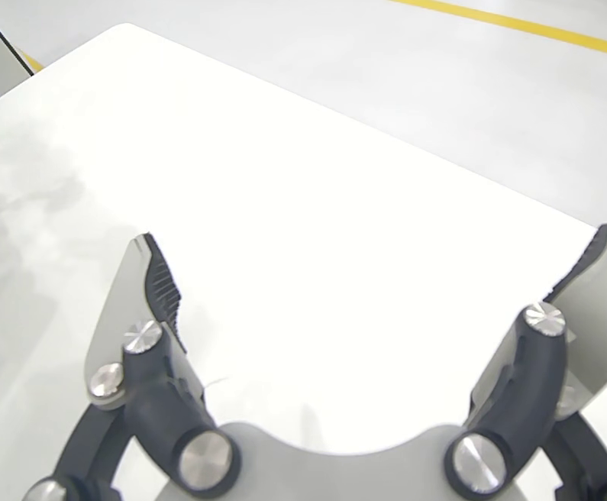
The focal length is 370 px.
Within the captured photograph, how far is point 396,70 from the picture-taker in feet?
4.56

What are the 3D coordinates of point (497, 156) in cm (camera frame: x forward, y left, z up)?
(107.1, -61.5, 30.1)

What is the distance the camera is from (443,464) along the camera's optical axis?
0.06 metres

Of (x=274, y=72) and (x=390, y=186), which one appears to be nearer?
(x=390, y=186)

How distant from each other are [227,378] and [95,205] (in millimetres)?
269

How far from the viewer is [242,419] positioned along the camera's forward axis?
0.29m

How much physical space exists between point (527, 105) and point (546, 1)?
84.7 centimetres

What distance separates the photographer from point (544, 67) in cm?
122.6

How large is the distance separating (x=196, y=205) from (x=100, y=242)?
0.11 metres

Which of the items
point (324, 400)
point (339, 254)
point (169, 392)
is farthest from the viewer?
point (339, 254)

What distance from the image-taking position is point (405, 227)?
0.33 metres

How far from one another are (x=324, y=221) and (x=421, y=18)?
169.6cm

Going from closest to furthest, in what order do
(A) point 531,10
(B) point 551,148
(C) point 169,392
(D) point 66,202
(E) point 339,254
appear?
(C) point 169,392, (E) point 339,254, (D) point 66,202, (B) point 551,148, (A) point 531,10

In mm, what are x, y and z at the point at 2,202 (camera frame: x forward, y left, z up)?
(486, 375, 61)

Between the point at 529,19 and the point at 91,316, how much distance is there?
6.412ft

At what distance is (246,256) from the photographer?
0.36 m

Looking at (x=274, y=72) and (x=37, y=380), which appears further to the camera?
(x=274, y=72)

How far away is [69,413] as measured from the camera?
1.081 ft

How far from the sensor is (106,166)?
0.47 meters

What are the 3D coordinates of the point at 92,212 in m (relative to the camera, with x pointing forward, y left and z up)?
(0.440, 0.240, 0.044)

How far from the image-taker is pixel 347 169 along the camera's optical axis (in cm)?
38.1

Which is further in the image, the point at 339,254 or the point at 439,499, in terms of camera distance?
the point at 339,254

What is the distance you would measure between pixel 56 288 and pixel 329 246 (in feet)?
0.91
